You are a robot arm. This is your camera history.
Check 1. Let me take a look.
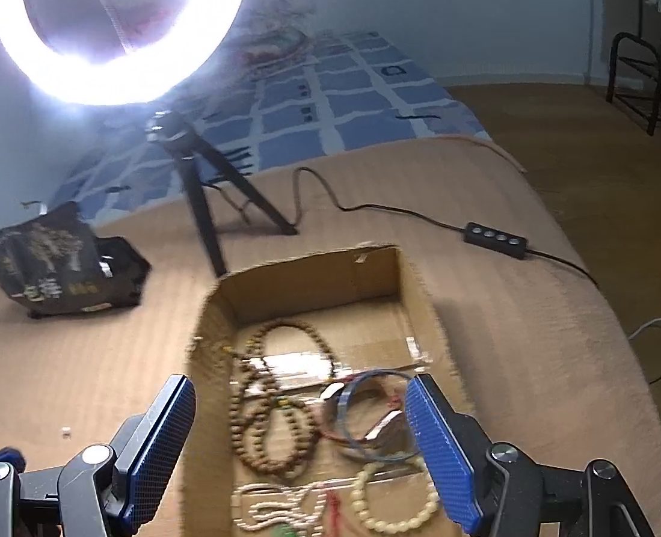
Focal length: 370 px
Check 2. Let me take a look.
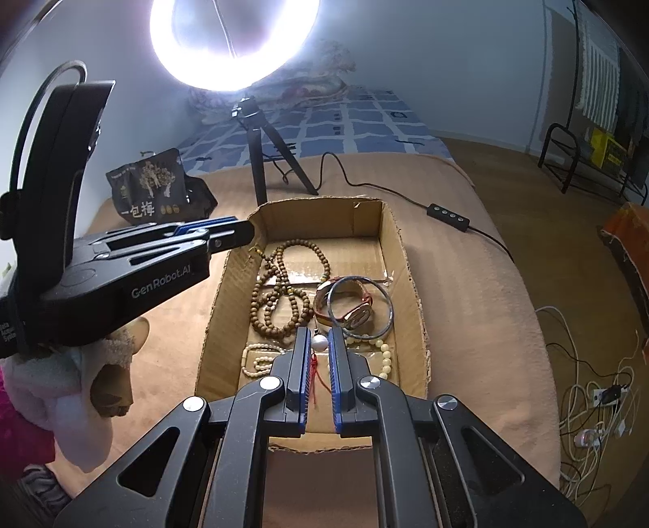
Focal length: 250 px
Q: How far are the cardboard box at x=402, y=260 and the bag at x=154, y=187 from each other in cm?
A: 41.8
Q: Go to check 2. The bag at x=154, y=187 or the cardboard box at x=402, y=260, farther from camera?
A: bag
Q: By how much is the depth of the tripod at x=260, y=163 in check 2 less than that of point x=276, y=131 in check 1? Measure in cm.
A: 33.8
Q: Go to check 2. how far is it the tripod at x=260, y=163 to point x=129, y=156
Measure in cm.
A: 69.1
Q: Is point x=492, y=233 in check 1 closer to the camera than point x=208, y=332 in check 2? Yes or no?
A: no
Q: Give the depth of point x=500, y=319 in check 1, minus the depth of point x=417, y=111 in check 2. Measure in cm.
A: -96.1
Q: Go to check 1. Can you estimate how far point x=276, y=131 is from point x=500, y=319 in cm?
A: 54.4
